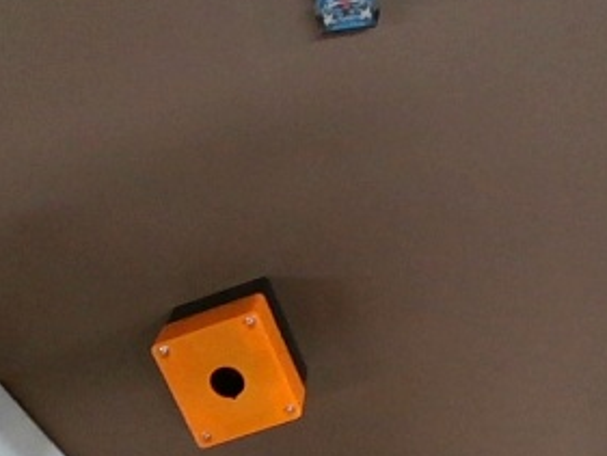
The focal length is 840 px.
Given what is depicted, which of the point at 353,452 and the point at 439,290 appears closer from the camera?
the point at 439,290

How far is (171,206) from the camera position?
557 millimetres

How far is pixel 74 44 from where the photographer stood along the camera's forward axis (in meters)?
0.530

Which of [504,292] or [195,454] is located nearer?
[504,292]

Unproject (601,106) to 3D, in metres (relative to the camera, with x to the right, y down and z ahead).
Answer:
(0.186, -0.075, 0.514)

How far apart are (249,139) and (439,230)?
0.137m

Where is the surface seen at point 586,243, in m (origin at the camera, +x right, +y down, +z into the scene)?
(0.187, 0.010, 0.542)

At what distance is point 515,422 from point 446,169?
0.633 ft

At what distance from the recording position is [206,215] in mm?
557

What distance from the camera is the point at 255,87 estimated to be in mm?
529

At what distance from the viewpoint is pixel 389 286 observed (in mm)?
562

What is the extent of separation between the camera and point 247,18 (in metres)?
0.516

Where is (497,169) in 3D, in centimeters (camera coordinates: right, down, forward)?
(12.5, -3.7, 53.2)

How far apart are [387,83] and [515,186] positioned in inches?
4.16

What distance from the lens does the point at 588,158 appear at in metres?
0.525

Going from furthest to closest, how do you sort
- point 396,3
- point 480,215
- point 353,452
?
1. point 353,452
2. point 480,215
3. point 396,3

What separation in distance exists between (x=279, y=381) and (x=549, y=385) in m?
0.196

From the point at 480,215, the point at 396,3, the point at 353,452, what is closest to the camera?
the point at 396,3

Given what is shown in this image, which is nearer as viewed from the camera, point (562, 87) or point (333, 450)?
point (562, 87)

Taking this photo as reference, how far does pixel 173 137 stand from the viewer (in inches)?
21.38

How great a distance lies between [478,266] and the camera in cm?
55.3

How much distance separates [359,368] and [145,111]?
226 mm

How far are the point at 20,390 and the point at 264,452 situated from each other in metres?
0.182
